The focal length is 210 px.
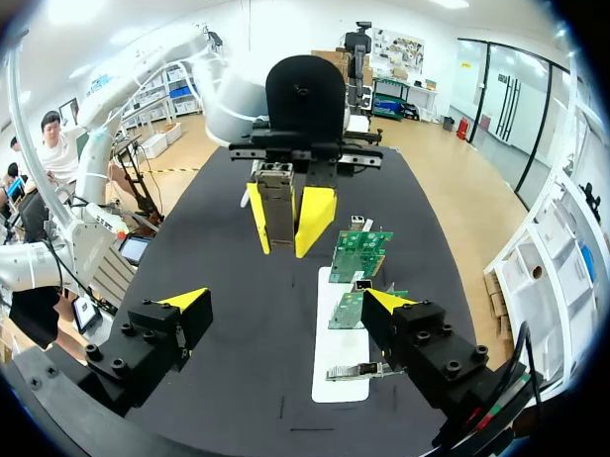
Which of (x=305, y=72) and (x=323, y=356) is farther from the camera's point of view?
(x=323, y=356)

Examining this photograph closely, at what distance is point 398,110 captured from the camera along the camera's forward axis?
3259 millimetres

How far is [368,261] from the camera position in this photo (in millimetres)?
270

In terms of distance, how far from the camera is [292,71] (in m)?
0.130

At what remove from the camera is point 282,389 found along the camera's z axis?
0.225 m

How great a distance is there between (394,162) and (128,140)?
156.9 centimetres

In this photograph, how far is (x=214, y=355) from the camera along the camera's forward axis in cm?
25.0

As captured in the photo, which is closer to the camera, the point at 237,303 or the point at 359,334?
the point at 359,334

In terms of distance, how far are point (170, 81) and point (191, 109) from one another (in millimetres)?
905

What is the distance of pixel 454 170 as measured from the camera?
2.118 metres

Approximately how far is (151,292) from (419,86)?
4.976 m

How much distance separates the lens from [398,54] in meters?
2.749

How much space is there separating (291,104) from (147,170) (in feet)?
9.333

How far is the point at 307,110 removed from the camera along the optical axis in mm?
154

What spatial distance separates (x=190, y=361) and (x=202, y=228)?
284 millimetres

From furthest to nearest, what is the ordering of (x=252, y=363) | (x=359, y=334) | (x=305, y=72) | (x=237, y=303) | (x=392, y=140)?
(x=392, y=140) → (x=237, y=303) → (x=359, y=334) → (x=252, y=363) → (x=305, y=72)

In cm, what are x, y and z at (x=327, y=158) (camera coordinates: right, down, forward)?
(1.8, -5.5, 15.9)

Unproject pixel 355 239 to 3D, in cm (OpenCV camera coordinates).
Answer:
(5.8, 1.4, 24.0)

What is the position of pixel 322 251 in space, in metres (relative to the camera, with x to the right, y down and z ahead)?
(0.033, 0.044, 0.393)

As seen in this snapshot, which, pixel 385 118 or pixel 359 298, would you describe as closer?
pixel 359 298

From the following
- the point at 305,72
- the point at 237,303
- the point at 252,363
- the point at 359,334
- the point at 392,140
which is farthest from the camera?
the point at 392,140

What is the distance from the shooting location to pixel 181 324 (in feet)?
0.220

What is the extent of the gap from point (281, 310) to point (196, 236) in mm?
243
